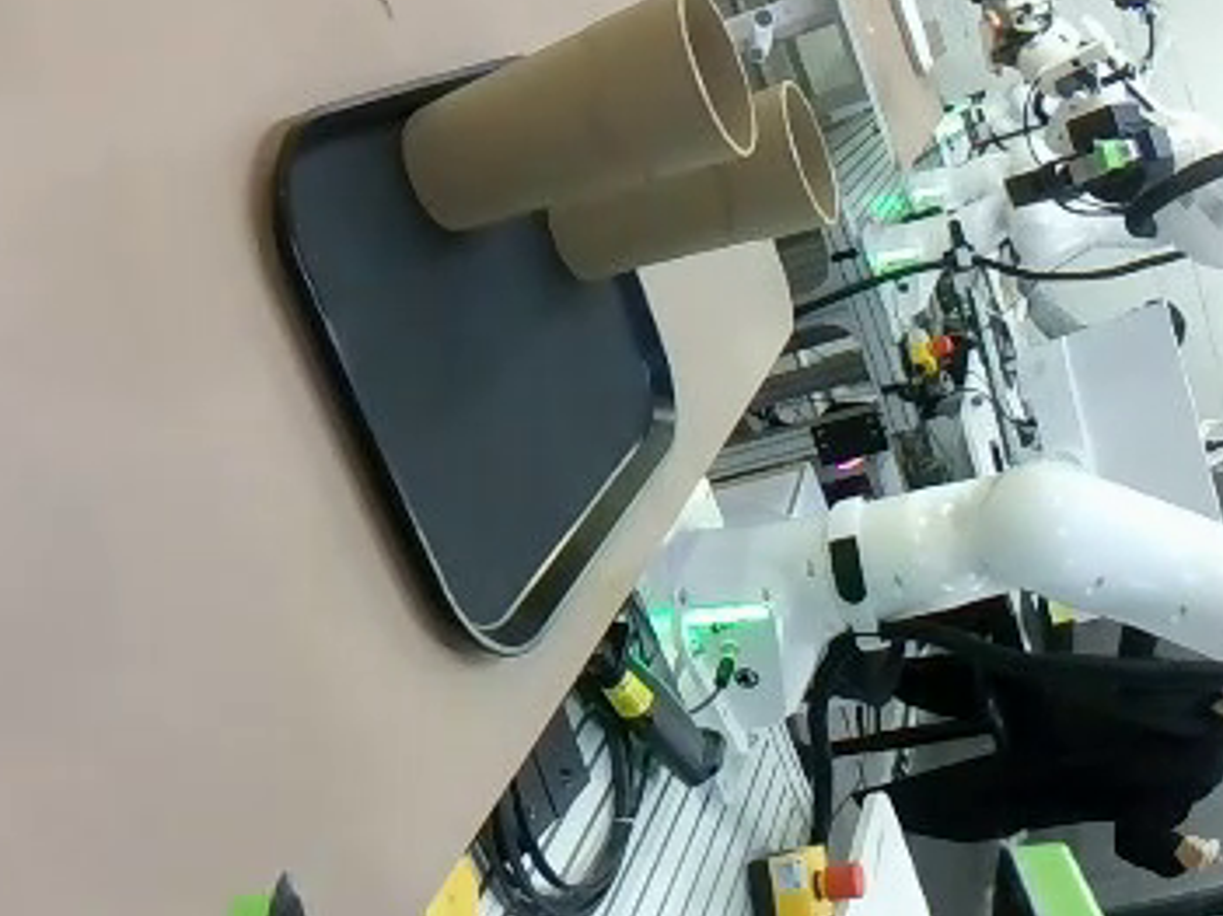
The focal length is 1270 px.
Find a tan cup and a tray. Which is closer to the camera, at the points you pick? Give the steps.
Tan cup: at (641, 99), depth ≈ 54.2 cm
Tray: at (508, 386), depth ≈ 64.7 cm
Comparison: 54.2 < 64.7
Closer to the camera: tan cup
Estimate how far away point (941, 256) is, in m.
2.382
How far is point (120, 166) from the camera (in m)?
0.419
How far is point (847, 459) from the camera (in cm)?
272.1
